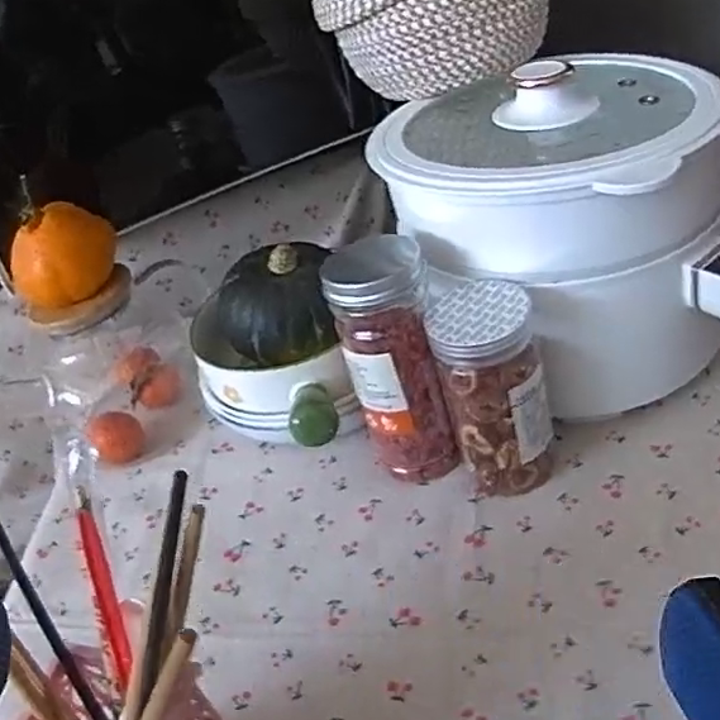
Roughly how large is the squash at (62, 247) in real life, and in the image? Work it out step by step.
Actual size ~ 7.5 cm
Edge pixels: (62, 201), (62, 308)
Size in the image = 308 - 201 = 107 px
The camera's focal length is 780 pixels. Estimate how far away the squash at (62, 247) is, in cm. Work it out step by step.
Depth = focal length * actual size / size in the image = 780 * 7.5 / 107 = 54.7 cm
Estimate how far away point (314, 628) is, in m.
0.415
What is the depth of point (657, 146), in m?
0.377
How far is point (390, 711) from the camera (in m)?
0.361
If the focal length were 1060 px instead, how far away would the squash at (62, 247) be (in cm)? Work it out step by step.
Depth = focal length * actual size / size in the image = 1060 * 7.5 / 107 = 74.3 cm
